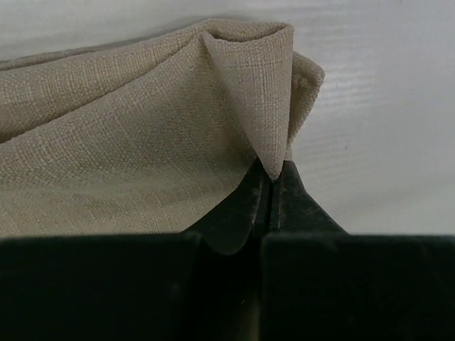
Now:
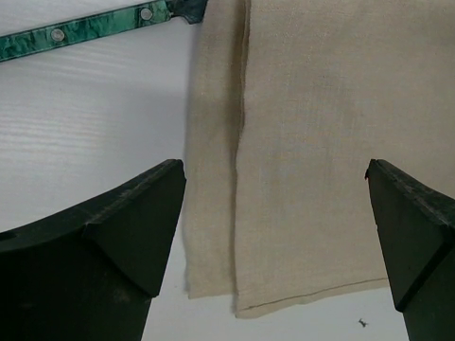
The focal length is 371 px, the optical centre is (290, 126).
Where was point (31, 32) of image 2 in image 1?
out of view
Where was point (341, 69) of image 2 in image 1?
out of view
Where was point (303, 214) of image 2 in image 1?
out of view
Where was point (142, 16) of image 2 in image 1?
out of view
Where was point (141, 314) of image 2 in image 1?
on the gripper
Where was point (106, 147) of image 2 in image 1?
out of view
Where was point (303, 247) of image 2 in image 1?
out of view
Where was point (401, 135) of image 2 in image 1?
hidden
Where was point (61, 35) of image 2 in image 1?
out of view
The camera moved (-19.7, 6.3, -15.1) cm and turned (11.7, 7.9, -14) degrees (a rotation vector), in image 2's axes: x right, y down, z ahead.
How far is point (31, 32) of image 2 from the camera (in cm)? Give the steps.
Match in image 1: out of view, so can't triangulate
Depth by eye ≈ 19.3 cm
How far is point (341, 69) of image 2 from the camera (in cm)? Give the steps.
Match in image 1: out of view, so can't triangulate
Depth by eye ≈ 25.6 cm
